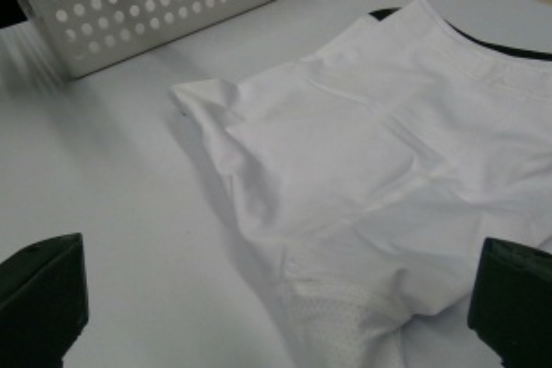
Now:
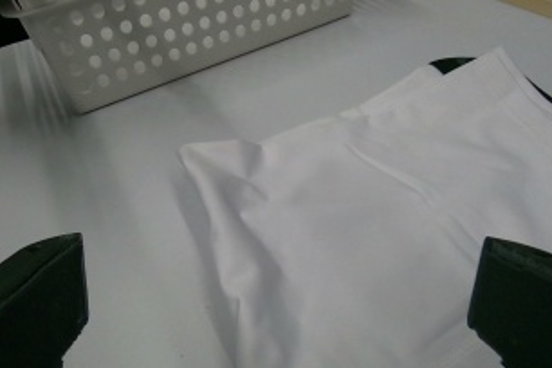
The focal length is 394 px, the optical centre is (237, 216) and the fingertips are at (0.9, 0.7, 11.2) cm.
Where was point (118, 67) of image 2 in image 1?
[106, 35]
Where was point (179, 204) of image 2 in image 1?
[173, 135]
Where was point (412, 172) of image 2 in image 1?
[359, 92]
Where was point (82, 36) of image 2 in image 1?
[75, 6]
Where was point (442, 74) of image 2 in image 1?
[378, 21]
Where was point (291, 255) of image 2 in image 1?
[269, 154]
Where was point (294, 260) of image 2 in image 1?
[272, 157]
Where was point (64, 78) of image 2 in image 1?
[60, 45]
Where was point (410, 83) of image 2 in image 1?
[353, 31]
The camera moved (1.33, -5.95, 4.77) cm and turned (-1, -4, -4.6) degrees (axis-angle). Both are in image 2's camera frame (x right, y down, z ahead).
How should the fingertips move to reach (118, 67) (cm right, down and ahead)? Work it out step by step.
Same point in image 1: (106, 35)
Lens distortion: small
Corrected for the turn = (106, 35) rotated by (1, 4, 4.6) degrees = (150, 21)
Shift in y = 21 - 67 = -46 px
Pixels from centre = 21 - 216 = -195 px
Depth = (focal length * move down - pixels from centre * move ahead) / shift = (394 * (-5.95) - (-195) * 4.77) / (-46) = (-2344.3 - (-930.15)) / (-46) = -1414.15 / (-46) = 30.7 cm
Right of the camera ≈ -9.4 cm
Down from the camera ≈ -11.7 cm
From the fingertips = (right, down, depth) - fingertips = (-9.4, -11.7, 30.7) - (0.9, 0.7, 11.2) = (-10.3, -12.4, 19.5) cm
Would the fingertips close on that exact spot? no
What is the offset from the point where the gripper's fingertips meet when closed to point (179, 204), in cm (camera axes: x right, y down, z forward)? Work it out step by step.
Same point in image 1: (173, 135)
Lens distortion: small
Corrected for the turn = (173, 135) rotated by (1, 4, 4.6) degrees = (208, 125)
Shift in y = 125 - 204 = -79 px
Pixels from centre = 125 - 216 = -91 px
Depth = (focal length * move down - pixels from centre * move ahead) / shift = (394 * (-5.95) - (-91) * 4.77) / (-79) = (-2344.3 - (-434.07)) / (-79) = -1910.23 / (-79) = 24.2 cm
Right of the camera = (x - centre x) * depth / focal length = (179 - 237) * 24.2 / 394 = -3.6 cm
Down from the camera = (y - centre y) * depth / focal length = (204 - 216) * 24.2 / 394 = -0.7 cm
From the fingertips = (right, down, depth) - fingertips = (-3.6, -0.7, 24.2) - (0.9, 0.7, 11.2) = (-4.5, -1.4, 13.0) cm
Would the fingertips close on that exact spot? no
